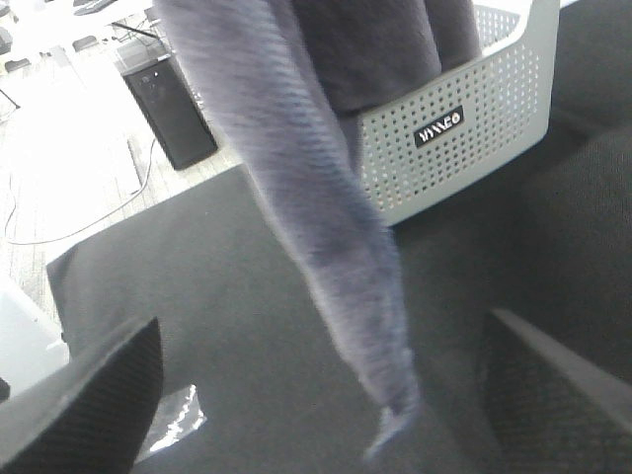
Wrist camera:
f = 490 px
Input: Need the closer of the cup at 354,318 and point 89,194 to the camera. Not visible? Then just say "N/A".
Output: N/A
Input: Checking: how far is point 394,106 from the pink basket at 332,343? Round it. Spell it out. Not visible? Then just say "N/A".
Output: N/A
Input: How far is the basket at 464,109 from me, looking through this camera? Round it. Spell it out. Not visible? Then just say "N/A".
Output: forty-seven centimetres
